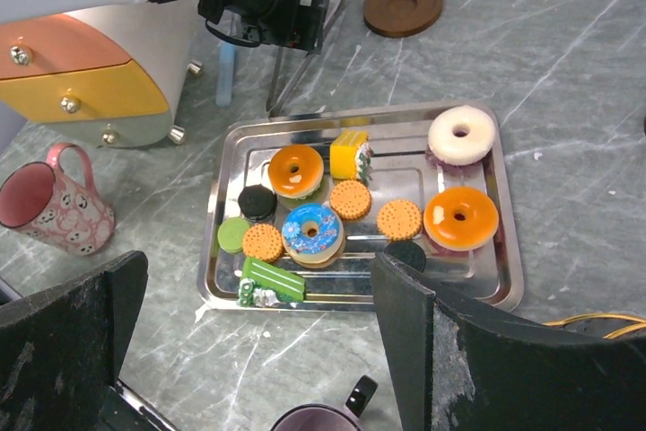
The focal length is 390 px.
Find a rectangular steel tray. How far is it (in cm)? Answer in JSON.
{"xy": [485, 273], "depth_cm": 39.6}
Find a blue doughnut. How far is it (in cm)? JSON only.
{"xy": [314, 215], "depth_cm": 43.9}
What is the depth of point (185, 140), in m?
0.578
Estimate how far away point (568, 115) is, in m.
0.437
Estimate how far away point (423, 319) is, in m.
0.097
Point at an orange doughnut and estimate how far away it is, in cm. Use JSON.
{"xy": [462, 211], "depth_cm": 40.1}
